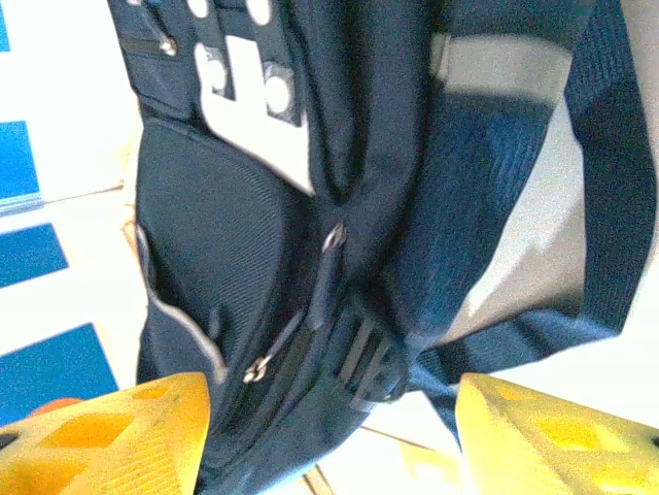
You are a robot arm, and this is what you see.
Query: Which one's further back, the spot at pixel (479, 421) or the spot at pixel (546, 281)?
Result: spot at pixel (546, 281)
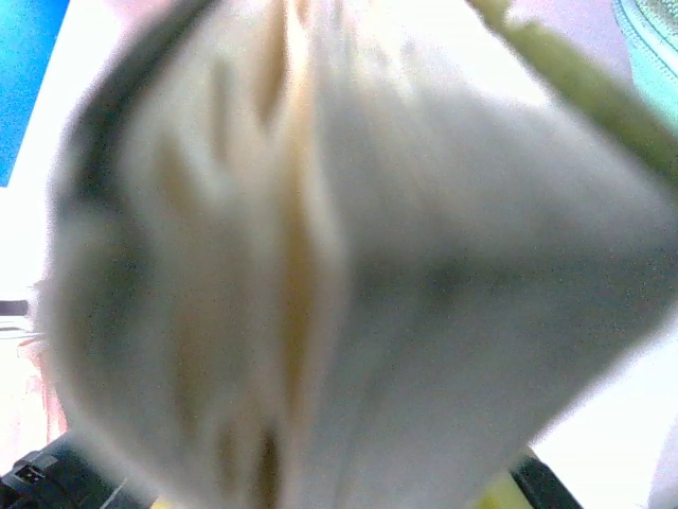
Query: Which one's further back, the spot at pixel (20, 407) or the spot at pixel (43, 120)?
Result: spot at pixel (20, 407)
